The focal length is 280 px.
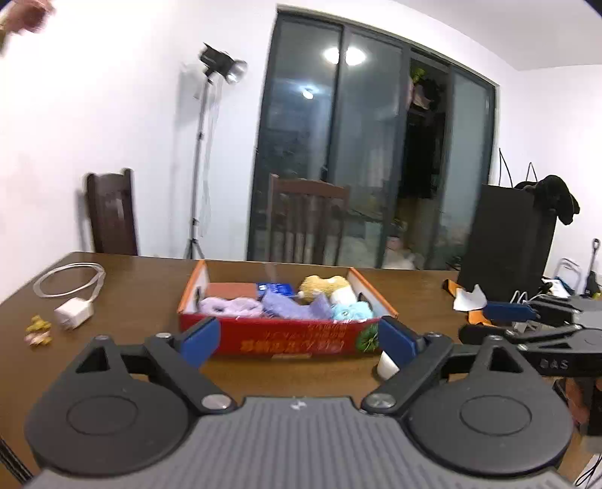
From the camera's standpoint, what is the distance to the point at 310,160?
2116 millimetres

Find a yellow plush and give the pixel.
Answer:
(326, 285)

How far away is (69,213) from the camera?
623 mm

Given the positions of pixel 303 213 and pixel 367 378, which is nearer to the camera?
pixel 367 378

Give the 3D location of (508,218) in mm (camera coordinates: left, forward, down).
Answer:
(-538, 577, -85)

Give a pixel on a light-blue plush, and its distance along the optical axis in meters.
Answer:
(351,310), 0.468 meters

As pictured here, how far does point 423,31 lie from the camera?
1757mm

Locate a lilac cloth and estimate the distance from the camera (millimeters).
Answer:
(228,305), 439 millimeters

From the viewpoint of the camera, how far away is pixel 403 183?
8.118ft

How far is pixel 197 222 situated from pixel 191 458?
80.08 inches

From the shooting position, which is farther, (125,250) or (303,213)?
(303,213)

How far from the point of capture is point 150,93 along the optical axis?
1.110m

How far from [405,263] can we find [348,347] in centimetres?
260.6

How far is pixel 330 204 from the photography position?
1517mm

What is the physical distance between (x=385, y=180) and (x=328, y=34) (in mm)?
1356

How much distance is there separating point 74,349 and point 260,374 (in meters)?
0.293

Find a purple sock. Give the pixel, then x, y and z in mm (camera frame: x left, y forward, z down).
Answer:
[289, 307], at (18, 481, 96)

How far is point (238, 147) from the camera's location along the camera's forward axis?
1.854 meters

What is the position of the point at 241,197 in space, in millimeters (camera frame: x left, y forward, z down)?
(419, 1964, -386)

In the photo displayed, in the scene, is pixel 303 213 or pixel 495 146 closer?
pixel 303 213

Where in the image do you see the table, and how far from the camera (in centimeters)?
[151,274], 60.8 centimeters

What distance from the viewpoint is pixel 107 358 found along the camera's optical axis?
0.230ft

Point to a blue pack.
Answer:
[275, 289]
